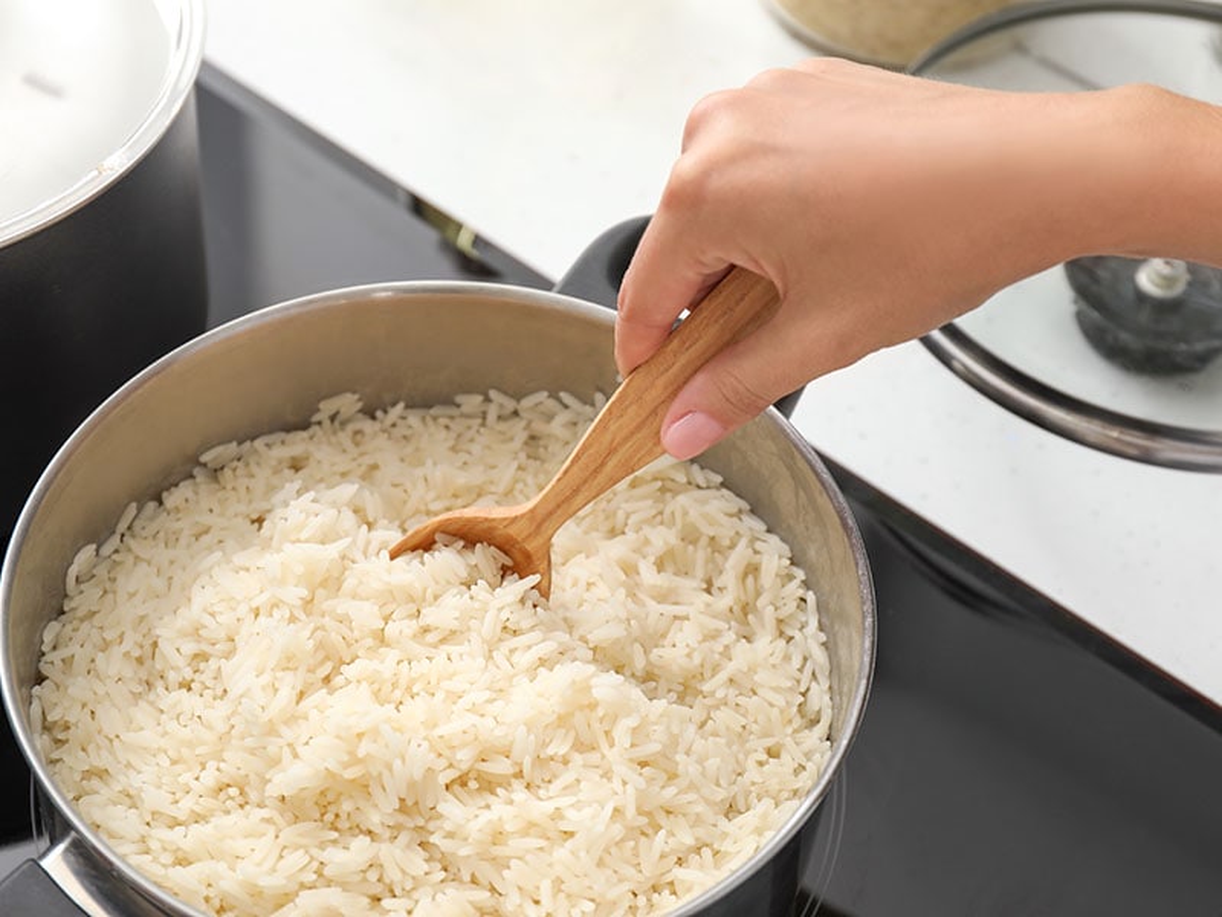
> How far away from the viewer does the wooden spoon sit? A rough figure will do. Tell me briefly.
Depth: 56 centimeters.
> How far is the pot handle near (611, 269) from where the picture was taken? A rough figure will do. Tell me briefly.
Roughly 62 centimeters.
